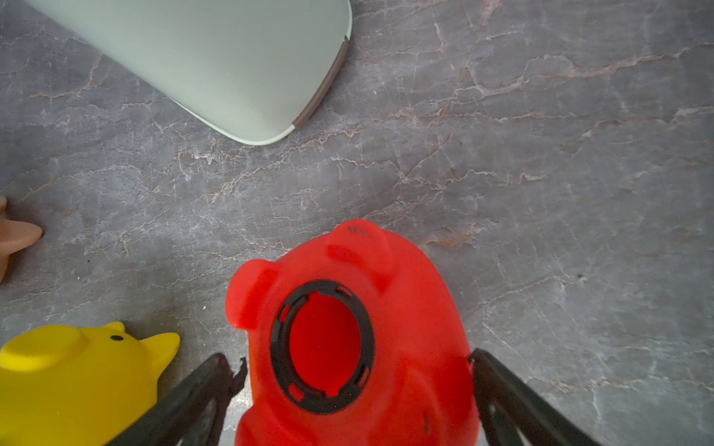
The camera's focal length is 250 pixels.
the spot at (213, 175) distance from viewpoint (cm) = 21.6
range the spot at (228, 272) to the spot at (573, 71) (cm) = 29.1
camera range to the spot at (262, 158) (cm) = 20.9
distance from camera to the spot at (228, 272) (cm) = 20.8
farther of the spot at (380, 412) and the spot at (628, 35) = spot at (628, 35)
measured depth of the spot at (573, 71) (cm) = 17.1
